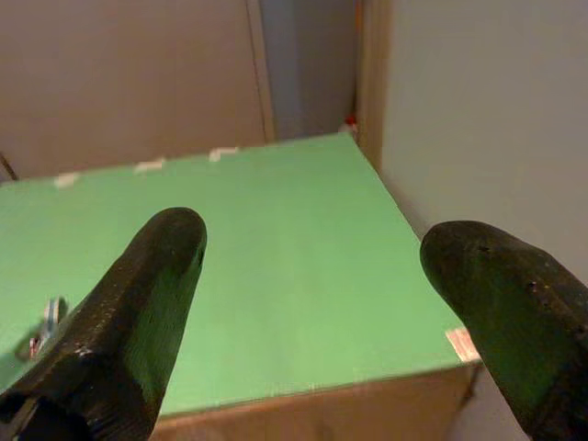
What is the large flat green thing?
It is the green top surface of a table.
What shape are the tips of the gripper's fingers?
The tips of the gripper's fingers are rounded.
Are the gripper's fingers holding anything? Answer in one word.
No
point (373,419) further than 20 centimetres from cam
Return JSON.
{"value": true}
